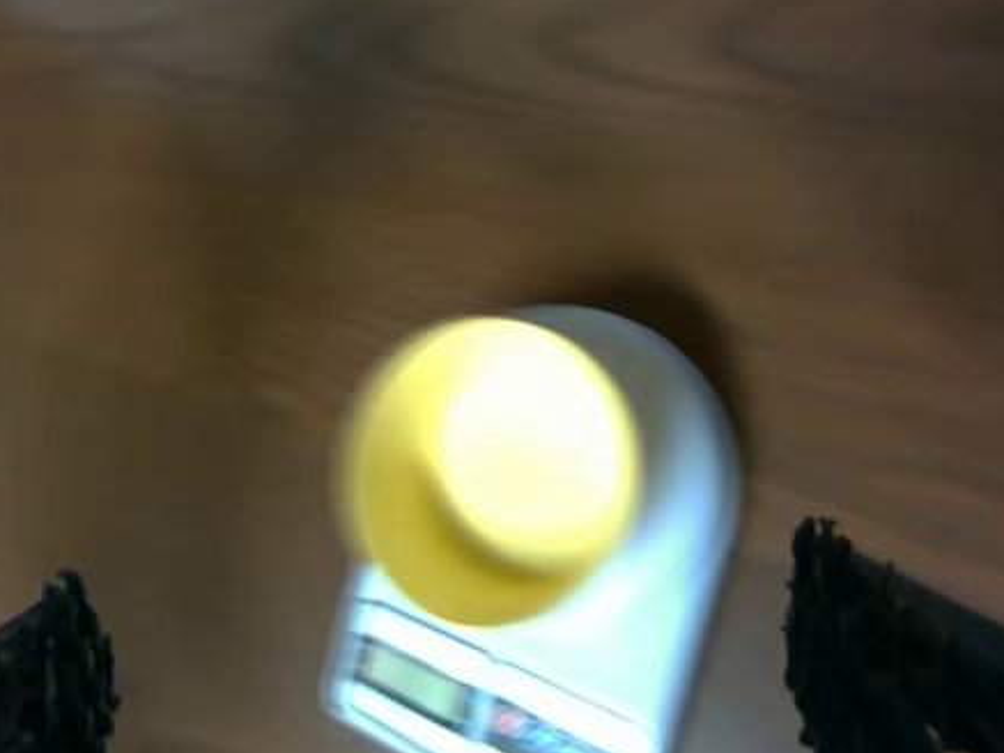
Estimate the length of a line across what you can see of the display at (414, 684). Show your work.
Real size ≈ 5.6 cm
Endpoints: (362, 658), (464, 709)
Apparent size = √((464 − 362)² + (709 − 658)²) = 114 px
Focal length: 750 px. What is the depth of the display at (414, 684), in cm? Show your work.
Depth = focal length × real size / apparent size = 750 × 5.6 / 114 = 36.8 cm
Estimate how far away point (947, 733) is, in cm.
6.2
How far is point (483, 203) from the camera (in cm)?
41.2
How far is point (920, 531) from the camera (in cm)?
28.3
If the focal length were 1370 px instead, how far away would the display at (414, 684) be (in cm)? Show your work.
Depth = focal length × real size / apparent size = 1370 × 5.6 / 114 = 67.3 cm
